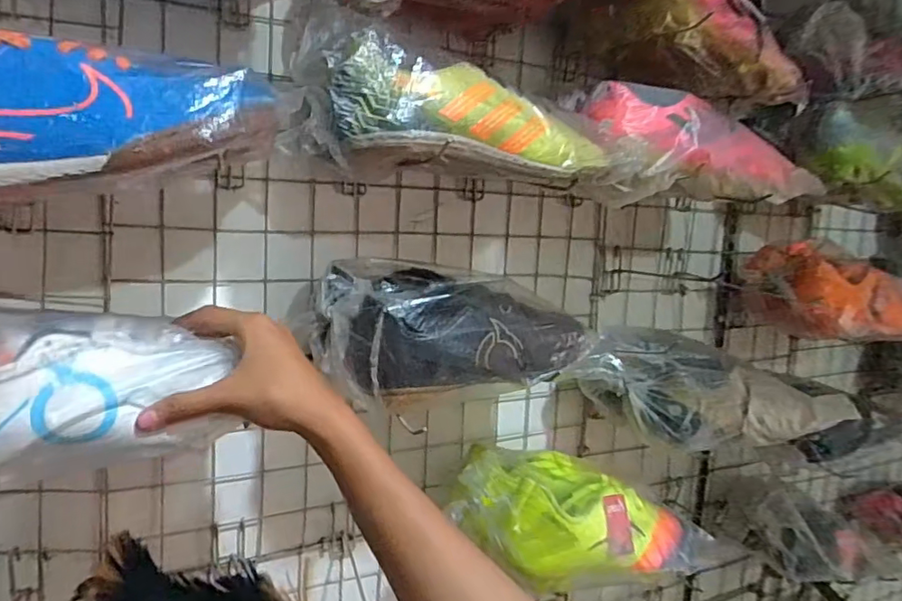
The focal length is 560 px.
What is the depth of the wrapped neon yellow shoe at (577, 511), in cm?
61.0
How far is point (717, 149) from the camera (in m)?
0.535
